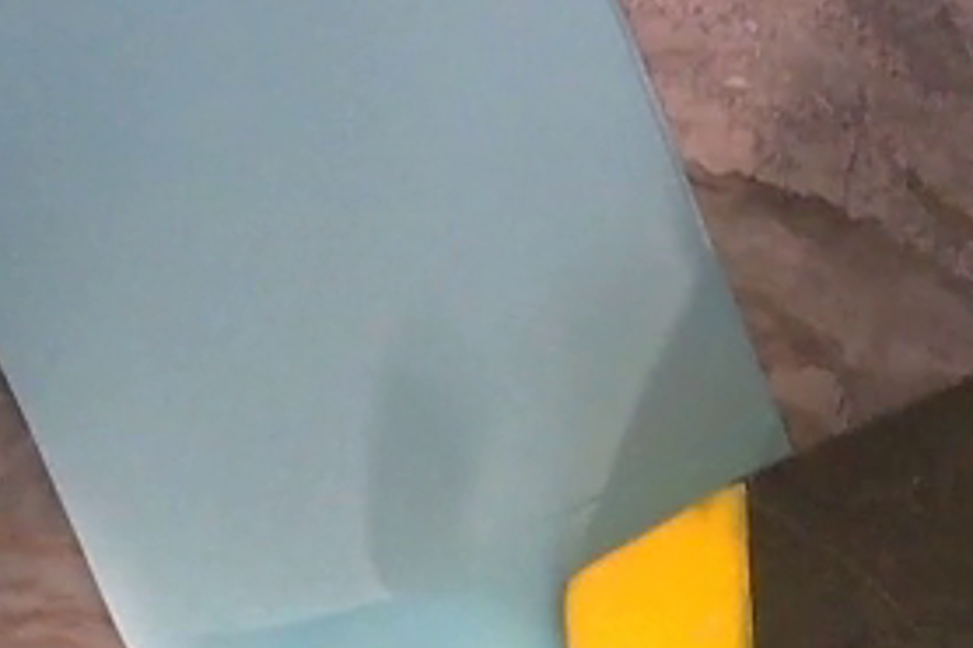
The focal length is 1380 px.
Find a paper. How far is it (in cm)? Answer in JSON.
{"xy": [250, 54], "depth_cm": 17.6}
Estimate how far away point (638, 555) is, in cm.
16.9
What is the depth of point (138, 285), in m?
0.169
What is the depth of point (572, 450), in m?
0.192
